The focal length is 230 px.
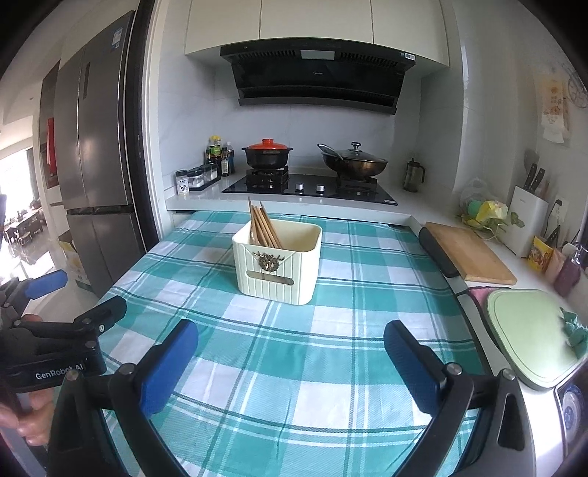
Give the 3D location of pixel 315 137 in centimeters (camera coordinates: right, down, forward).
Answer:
(14.9, -68.2, 119.0)

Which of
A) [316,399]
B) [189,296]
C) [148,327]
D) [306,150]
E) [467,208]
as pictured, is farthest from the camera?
[306,150]

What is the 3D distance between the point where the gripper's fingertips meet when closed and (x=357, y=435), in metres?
0.241

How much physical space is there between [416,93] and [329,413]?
1529mm

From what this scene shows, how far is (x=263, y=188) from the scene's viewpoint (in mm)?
972

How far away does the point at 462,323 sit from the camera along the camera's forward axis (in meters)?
0.374

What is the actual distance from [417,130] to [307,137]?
0.689 m

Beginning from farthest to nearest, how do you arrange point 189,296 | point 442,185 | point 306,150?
point 306,150 > point 442,185 > point 189,296

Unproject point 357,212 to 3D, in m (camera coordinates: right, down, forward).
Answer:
(0.250, -0.152, 0.799)

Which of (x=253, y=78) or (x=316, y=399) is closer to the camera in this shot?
(x=316, y=399)

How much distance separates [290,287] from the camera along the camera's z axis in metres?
0.426

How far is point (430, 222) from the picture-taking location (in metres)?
0.659

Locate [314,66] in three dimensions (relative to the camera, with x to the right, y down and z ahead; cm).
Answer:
(12.0, -92.2, 82.4)

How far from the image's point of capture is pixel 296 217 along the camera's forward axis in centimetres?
82.3

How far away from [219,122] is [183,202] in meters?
0.678

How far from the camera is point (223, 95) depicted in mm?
1098

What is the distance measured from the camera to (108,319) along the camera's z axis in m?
0.113

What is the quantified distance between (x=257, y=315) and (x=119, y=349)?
28.8cm

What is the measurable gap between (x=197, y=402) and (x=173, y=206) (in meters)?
0.850

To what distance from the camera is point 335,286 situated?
0.501 m

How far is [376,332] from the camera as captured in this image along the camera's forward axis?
1.251ft

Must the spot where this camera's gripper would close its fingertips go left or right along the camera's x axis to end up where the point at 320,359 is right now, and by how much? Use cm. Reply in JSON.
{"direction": "right", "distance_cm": 4.9}

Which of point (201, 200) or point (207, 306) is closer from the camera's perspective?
point (207, 306)

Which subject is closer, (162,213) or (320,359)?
(320,359)

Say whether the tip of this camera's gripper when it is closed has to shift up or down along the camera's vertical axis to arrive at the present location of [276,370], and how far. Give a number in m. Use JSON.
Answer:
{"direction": "down", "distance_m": 0.145}

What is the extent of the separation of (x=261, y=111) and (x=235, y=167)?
0.399 meters

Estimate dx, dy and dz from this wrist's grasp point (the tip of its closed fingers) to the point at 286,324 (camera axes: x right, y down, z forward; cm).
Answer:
(-0.8, 9.4, 27.5)
